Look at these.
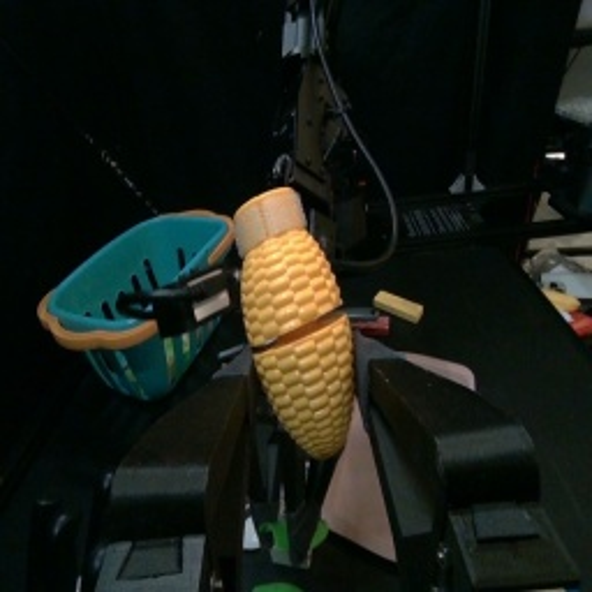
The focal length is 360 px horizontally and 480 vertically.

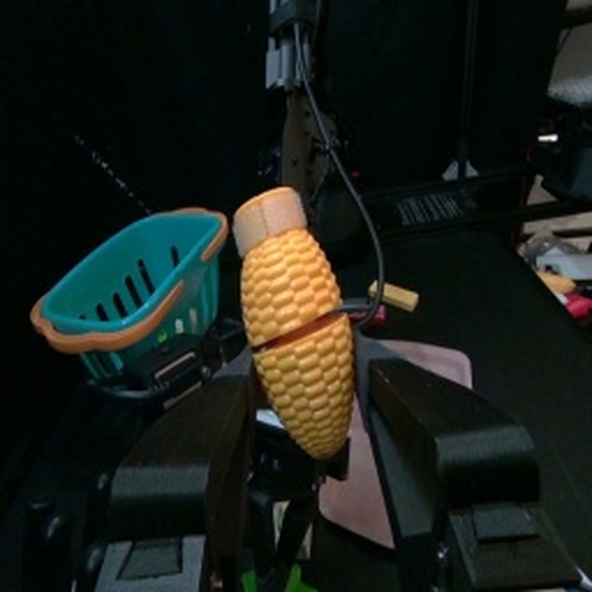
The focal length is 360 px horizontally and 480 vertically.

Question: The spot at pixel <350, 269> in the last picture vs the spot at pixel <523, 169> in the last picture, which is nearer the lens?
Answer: The spot at pixel <350, 269> in the last picture

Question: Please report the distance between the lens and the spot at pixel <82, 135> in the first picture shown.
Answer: 653 millimetres

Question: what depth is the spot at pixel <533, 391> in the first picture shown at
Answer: 442 millimetres

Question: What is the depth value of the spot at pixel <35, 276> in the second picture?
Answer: 563 millimetres

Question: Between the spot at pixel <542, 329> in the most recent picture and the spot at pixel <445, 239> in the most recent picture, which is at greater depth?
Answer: The spot at pixel <445, 239> in the most recent picture

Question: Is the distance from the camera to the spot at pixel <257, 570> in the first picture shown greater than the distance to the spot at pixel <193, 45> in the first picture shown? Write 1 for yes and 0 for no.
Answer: 0

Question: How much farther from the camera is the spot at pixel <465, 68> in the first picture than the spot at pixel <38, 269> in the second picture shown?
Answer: 187 millimetres

